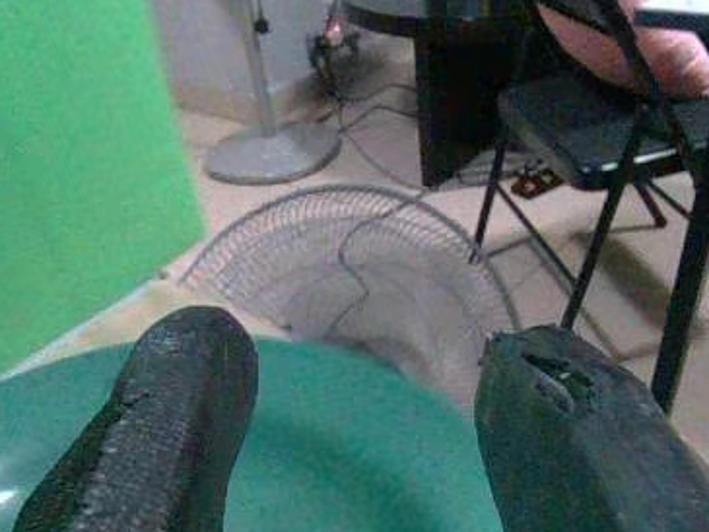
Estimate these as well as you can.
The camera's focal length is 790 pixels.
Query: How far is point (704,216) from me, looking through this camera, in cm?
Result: 74.3 centimetres
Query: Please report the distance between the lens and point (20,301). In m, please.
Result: 0.305 metres
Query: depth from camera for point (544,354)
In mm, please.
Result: 87 millimetres
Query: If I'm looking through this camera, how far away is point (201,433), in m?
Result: 0.072 metres
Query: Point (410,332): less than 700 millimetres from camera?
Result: no
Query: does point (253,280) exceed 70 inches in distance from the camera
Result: no
